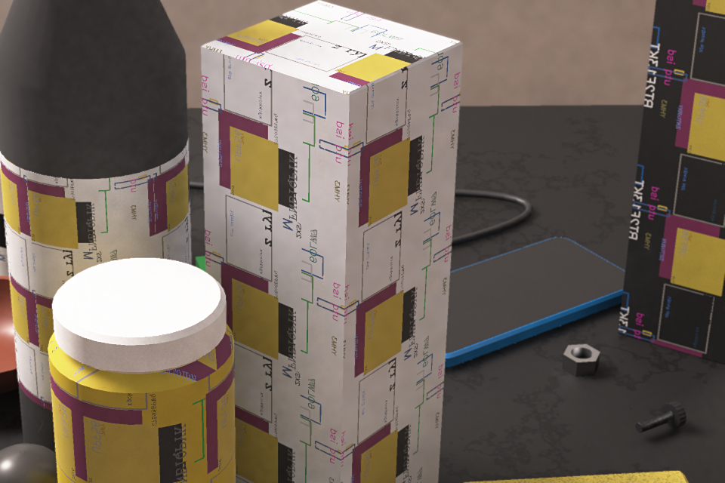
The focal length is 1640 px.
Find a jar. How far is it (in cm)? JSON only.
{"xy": [143, 376], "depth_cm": 57.3}
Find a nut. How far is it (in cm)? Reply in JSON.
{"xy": [581, 360], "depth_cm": 79.2}
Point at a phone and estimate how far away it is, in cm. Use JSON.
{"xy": [526, 296], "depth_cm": 84.7}
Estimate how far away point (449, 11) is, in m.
1.213
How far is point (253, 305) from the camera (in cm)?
64.1
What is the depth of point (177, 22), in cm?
120.0
